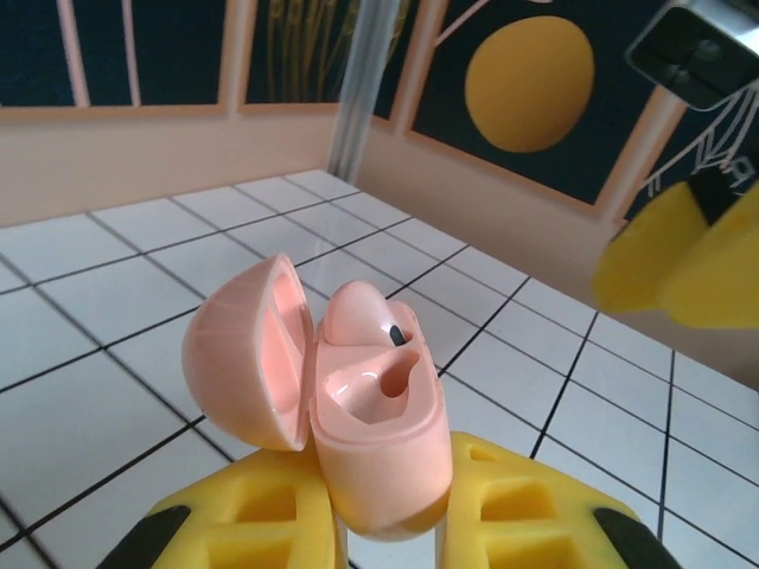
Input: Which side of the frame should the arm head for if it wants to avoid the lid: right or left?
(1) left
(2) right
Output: (2) right
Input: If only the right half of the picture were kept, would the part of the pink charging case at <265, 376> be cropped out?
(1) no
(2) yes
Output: (2) yes
